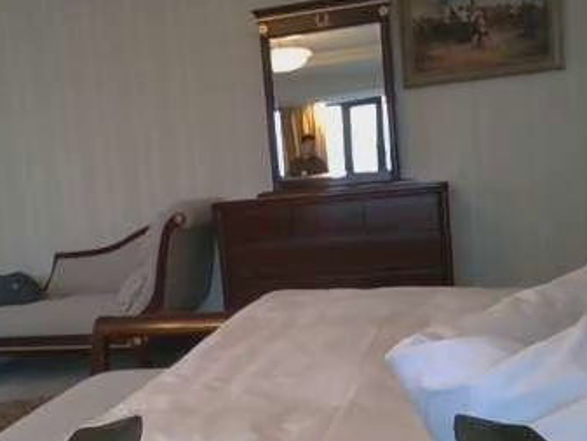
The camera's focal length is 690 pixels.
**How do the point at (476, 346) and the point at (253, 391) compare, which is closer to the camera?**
The point at (476, 346)

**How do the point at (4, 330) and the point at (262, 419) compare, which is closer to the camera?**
The point at (262, 419)

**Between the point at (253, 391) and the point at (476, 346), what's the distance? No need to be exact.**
About 0.6m

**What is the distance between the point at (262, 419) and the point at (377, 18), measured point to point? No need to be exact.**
About 3.0m

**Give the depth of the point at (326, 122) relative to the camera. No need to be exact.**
About 3.6m

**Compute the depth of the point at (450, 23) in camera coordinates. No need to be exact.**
About 3.5m

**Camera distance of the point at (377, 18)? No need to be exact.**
About 3.5m

